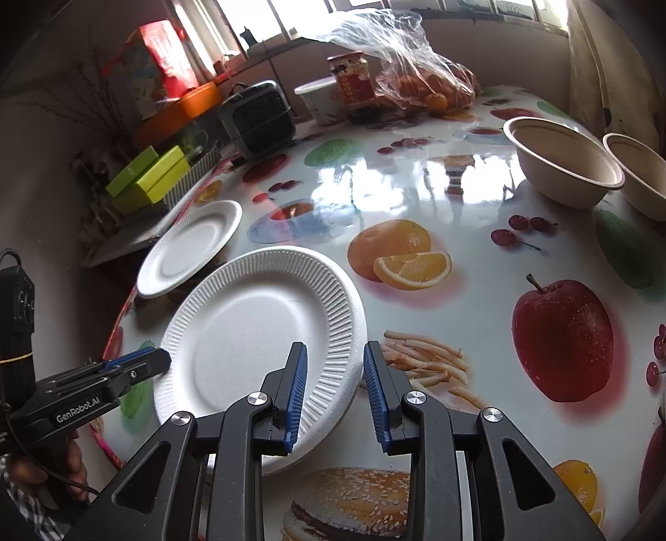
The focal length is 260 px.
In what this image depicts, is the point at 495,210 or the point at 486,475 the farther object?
the point at 495,210

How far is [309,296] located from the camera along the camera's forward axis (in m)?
0.173

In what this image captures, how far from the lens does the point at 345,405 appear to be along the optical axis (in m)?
0.118

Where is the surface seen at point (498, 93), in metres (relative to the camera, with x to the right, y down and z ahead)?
(0.357, -0.410, 0.349)

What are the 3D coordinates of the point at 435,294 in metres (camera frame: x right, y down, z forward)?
(0.066, 0.007, 0.156)

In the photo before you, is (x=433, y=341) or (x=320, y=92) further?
(x=320, y=92)

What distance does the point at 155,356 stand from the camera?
0.154 meters

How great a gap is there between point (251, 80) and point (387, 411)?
2.720 ft

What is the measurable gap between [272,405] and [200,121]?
0.764 m

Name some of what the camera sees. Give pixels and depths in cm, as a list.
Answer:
- table (478, 258): 15.9 cm

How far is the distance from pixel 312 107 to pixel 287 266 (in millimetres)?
397

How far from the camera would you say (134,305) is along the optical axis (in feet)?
0.938

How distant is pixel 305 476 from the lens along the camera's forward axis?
113 millimetres

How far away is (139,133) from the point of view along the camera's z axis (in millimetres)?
513

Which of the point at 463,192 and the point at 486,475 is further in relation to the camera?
the point at 463,192

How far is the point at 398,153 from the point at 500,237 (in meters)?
0.174

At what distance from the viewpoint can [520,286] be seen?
0.446ft

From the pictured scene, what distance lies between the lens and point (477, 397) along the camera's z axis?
110mm
